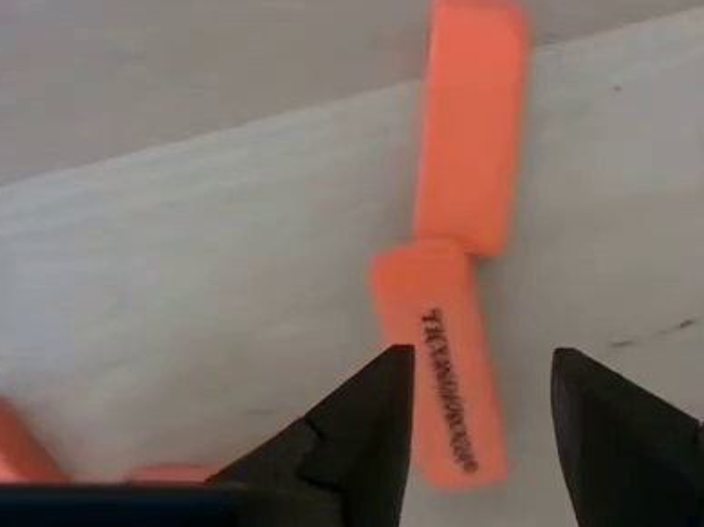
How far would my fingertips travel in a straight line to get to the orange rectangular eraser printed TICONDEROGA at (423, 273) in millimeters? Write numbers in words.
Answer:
twenty-six millimetres
